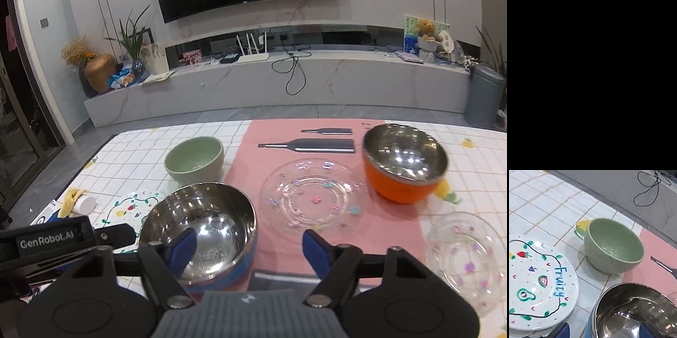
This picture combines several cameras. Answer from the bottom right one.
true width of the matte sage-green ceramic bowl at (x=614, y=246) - 0.094 m
